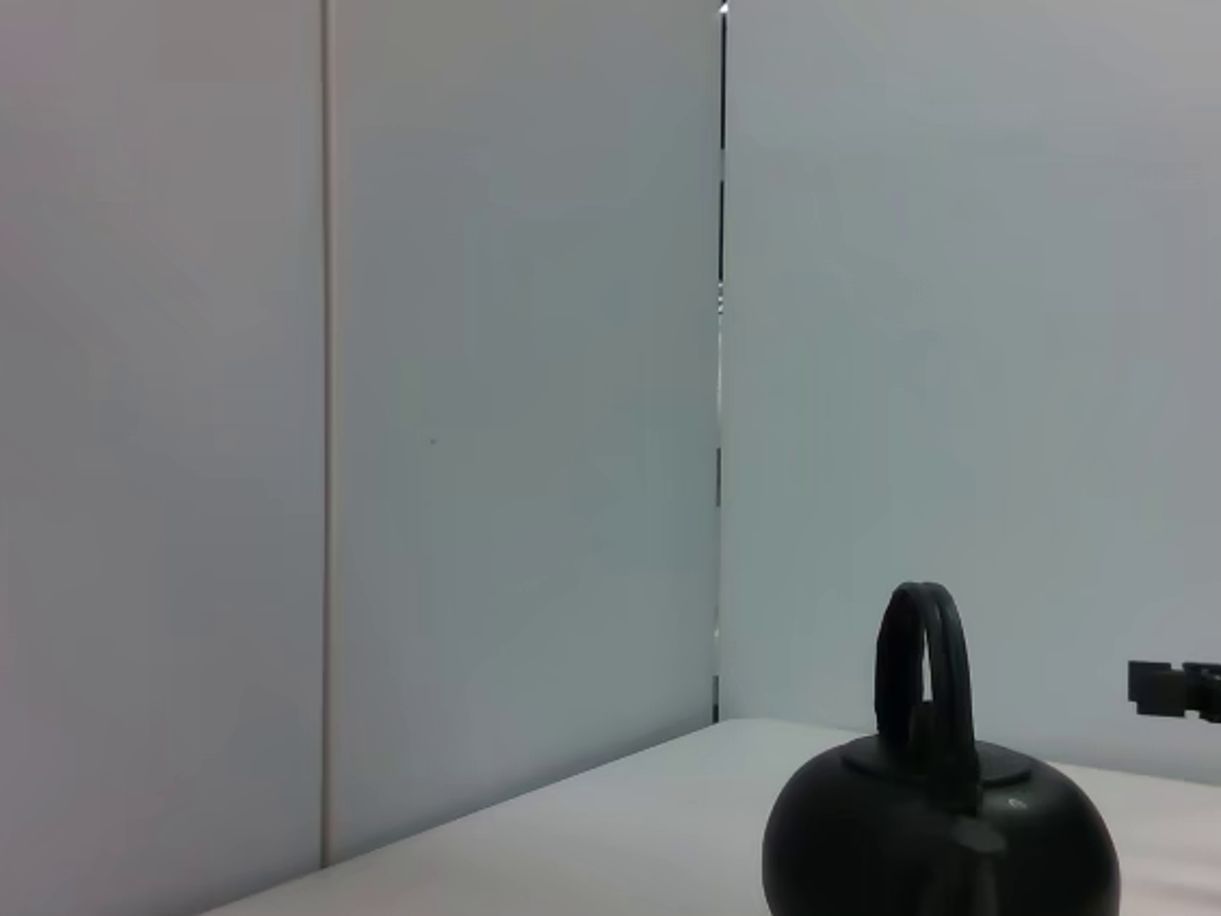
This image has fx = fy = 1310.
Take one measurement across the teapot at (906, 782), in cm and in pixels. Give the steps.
Real size ≈ 10.9 cm
Edges: (786, 782), (1072, 782)
Size in pixels = 1072 - 786 = 286 px
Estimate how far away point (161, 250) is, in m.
0.575
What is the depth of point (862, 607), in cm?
94.2
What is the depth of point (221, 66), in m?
0.600
